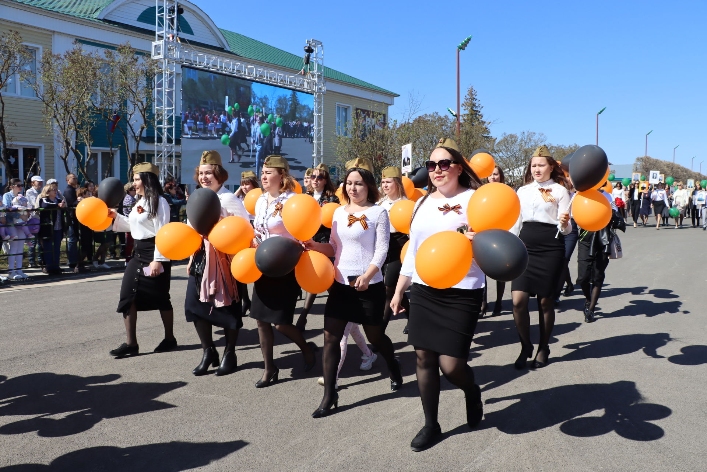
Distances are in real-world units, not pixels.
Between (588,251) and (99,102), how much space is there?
689 inches

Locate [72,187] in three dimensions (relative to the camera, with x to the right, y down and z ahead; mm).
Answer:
(-6092, -1057, 11477)

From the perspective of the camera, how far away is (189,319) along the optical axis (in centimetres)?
494

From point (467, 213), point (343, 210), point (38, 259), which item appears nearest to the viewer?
point (467, 213)

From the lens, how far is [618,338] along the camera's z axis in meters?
6.23

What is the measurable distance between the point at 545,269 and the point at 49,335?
552 centimetres

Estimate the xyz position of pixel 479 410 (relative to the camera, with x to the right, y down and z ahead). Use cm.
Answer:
(90, 124, 376)

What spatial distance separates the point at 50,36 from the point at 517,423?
72.8ft

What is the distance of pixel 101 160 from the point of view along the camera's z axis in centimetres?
2209

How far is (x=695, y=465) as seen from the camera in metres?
3.26

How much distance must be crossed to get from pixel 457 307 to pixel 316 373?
2085mm

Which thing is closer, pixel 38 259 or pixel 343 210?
pixel 343 210

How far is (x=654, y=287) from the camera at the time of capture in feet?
31.2

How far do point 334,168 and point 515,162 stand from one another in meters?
11.2

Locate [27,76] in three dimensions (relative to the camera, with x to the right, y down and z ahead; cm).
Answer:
(-1066, -521, 1731)

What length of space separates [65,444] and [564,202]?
4.64 metres

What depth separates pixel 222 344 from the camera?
20.0ft

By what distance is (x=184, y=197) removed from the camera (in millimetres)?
14703

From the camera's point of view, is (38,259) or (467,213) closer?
(467,213)

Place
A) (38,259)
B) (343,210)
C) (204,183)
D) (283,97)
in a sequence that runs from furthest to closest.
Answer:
(283,97)
(38,259)
(204,183)
(343,210)

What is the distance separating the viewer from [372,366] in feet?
17.2

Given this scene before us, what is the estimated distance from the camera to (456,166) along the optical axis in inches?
142

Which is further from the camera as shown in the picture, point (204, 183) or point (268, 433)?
point (204, 183)
